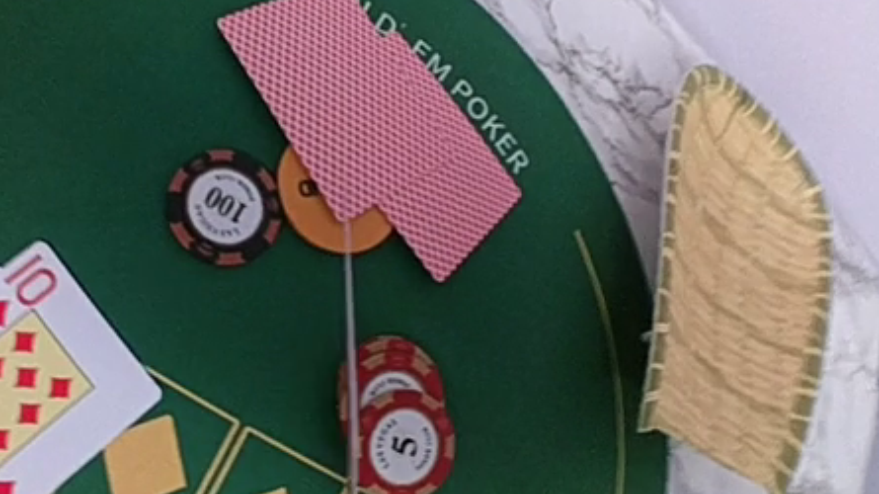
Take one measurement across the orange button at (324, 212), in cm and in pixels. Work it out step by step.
Actual span ≈ 4.3 cm
Opposite edges: (277, 179), (373, 248)
Span in pixels = √((373 − 277)² + (248 − 179)²) = 118 px
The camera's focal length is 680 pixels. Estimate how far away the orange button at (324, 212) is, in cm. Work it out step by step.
Depth = focal length × actual span ÷ span in pixels = 680 × 4.3 ÷ 118 = 24.8 cm
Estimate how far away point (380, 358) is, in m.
0.231
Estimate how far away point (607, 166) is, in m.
0.317
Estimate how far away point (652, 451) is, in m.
0.292
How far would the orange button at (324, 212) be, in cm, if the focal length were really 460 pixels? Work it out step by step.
Depth = focal length × actual span ÷ span in pixels = 460 × 4.3 ÷ 118 = 16.8 cm
